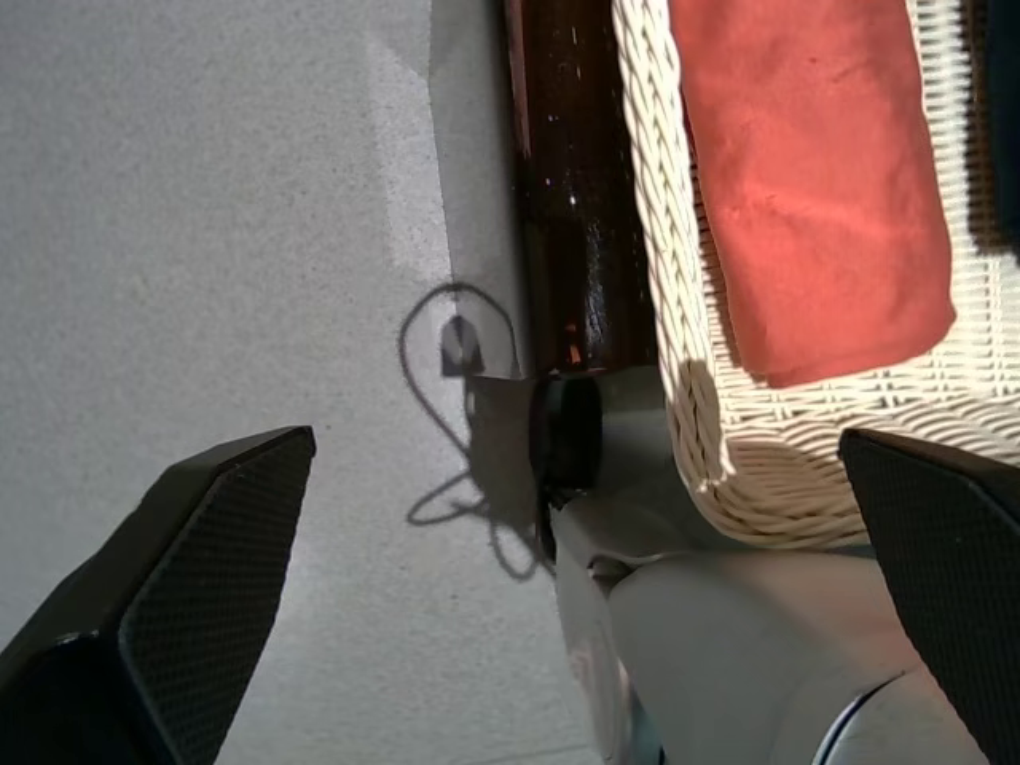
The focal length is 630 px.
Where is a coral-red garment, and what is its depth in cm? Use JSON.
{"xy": [815, 176], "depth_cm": 23.8}
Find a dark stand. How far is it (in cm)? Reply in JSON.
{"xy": [564, 192], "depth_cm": 25.7}
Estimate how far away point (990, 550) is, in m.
0.07
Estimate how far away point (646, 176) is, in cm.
21.3
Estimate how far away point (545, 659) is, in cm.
63.5
